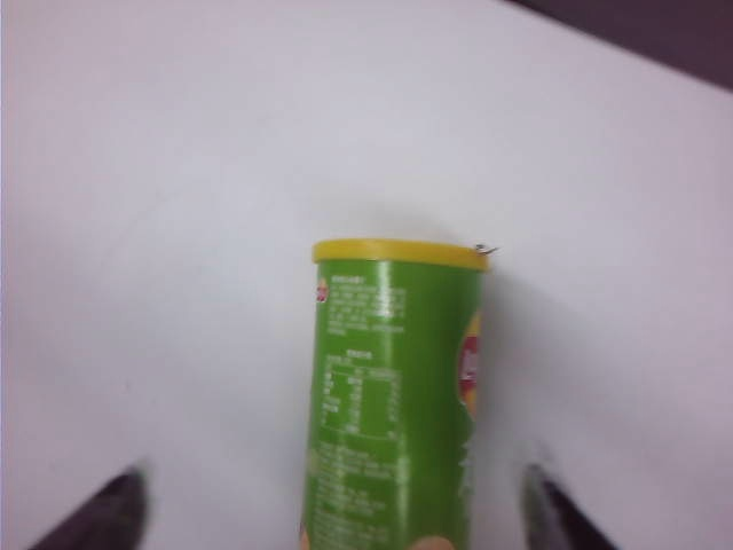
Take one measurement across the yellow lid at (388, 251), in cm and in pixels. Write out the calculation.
True size: about 6.7 cm
Edges: (313, 248), (487, 257)
Size in pixels = sqrt((487 - 313)^2 + (257 - 248)^2) = 174 px
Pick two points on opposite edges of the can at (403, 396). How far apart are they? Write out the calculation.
True size: about 6.0 cm
Edges: (312, 393), (475, 400)
Size in pixels = sqrt((475 - 312)^2 + (400 - 393)^2) = 163 px
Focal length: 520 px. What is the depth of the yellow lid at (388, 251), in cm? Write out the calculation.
Depth = focal length * true size / size in pixels = 520 * 6.7 / 174 = 20.0 cm
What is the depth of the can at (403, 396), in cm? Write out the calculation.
Depth = focal length * true size / size in pixels = 520 * 6.0 / 163 = 19.1 cm
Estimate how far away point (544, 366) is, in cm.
23.7
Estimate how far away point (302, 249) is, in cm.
26.3
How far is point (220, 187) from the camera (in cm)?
27.5
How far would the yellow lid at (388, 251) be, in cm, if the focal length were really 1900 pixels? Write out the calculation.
Depth = focal length * true size / size in pixels = 1900 * 6.7 / 174 = 73.2 cm
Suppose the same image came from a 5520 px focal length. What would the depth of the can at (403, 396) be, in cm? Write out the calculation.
Depth = focal length * true size / size in pixels = 5520 * 6.0 / 163 = 203.2 cm
